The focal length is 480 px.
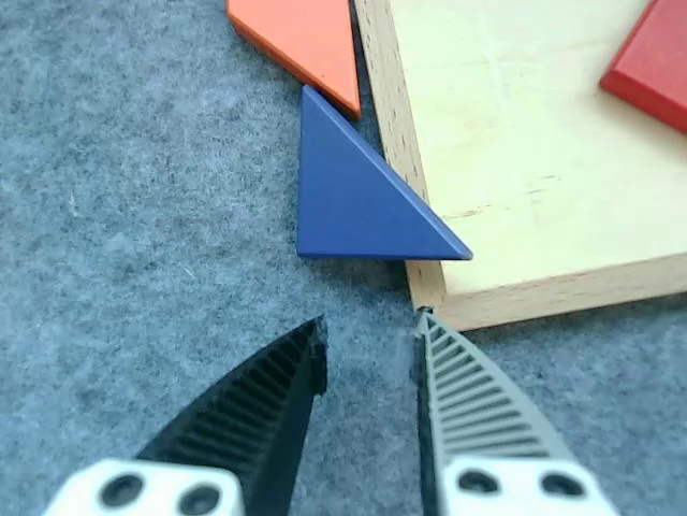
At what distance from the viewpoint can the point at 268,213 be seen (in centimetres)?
14.1

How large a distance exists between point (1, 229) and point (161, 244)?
52 millimetres

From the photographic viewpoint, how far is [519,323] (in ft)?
0.431

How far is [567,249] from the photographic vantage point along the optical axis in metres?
0.130

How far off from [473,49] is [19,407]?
6.57 inches

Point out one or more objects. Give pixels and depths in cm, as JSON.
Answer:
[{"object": "dark blue triangle", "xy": [354, 200], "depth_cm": 12.3}, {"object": "orange parallelogram", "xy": [302, 31], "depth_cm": 13.5}]

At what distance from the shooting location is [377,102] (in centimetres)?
13.2

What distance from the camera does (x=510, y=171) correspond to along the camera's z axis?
134 millimetres

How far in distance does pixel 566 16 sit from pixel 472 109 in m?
0.036

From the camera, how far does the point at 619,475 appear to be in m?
0.125

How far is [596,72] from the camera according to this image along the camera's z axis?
0.439 feet

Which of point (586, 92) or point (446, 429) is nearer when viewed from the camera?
point (446, 429)

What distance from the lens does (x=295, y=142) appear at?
0.467ft

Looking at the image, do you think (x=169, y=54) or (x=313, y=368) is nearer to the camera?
(x=313, y=368)

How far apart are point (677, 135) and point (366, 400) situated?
0.110 metres

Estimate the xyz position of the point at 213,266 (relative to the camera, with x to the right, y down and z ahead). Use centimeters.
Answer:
(-3.8, 0.2, 14.1)

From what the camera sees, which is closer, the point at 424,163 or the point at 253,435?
the point at 253,435

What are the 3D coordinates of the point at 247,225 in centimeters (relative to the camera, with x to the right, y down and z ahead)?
(-2.8, -1.0, 14.1)
